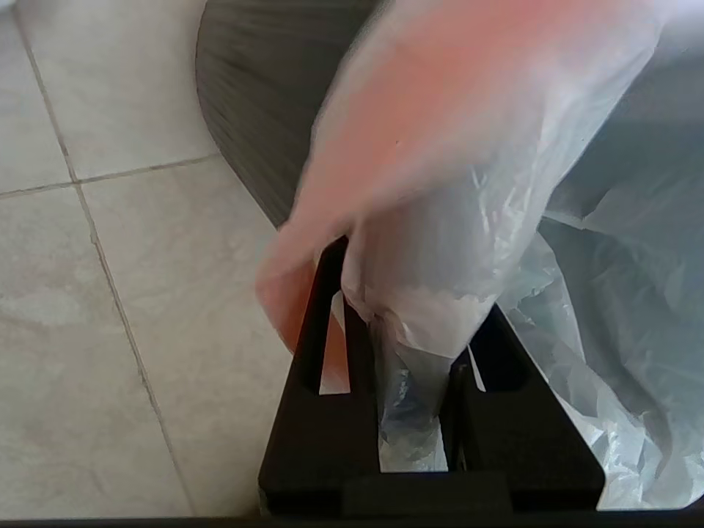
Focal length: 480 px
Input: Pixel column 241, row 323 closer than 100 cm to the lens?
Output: yes
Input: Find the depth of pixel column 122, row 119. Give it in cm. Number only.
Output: 32.6
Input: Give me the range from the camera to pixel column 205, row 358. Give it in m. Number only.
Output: 0.429
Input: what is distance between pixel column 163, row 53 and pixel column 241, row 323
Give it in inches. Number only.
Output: 9.0
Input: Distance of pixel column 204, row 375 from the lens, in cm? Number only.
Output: 43.6
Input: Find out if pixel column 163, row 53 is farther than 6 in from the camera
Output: yes
